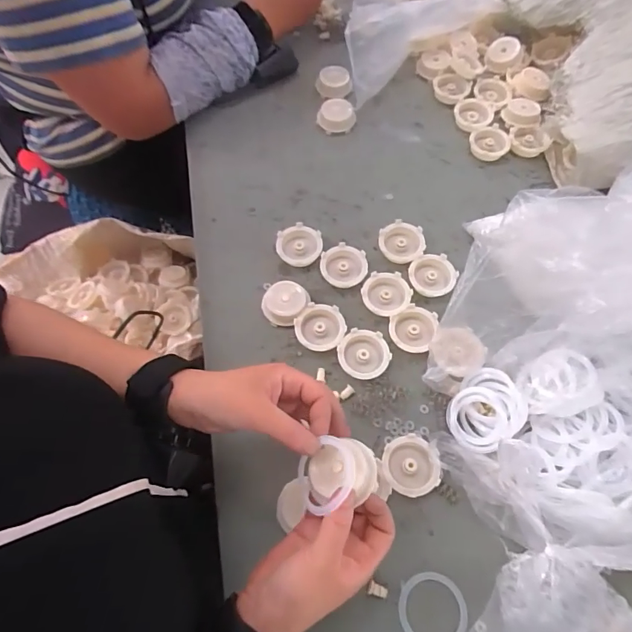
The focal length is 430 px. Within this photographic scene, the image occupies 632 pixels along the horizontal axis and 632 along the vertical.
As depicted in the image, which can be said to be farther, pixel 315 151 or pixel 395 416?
pixel 315 151

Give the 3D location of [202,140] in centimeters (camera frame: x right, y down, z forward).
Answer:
(-15.6, -24.1, 59.5)

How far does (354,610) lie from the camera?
36.8 centimetres

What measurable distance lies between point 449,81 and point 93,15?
472mm

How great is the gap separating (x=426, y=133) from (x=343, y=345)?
358 millimetres

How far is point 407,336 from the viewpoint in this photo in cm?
47.4

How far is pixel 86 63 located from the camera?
1.649 feet

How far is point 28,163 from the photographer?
83.7cm

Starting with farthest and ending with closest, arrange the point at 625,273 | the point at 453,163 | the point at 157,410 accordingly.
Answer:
the point at 453,163, the point at 625,273, the point at 157,410

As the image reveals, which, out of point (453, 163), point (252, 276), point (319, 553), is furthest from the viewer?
point (453, 163)

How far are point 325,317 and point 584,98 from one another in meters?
0.445

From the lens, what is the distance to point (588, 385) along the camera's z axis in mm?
388

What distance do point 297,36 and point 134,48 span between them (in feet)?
0.943

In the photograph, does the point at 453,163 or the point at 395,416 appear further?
the point at 453,163

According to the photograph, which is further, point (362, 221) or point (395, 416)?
point (362, 221)

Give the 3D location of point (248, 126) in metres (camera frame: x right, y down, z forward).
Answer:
(-0.094, -0.267, 0.612)

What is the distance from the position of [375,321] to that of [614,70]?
45.7 centimetres

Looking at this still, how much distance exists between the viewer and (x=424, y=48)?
654mm

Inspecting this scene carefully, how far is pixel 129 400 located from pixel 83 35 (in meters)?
0.437

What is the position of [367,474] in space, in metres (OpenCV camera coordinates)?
(0.038, 0.118, 0.316)

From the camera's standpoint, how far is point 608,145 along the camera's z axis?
0.510 metres

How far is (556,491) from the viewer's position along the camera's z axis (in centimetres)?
36.6

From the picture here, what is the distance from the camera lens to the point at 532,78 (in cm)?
62.7
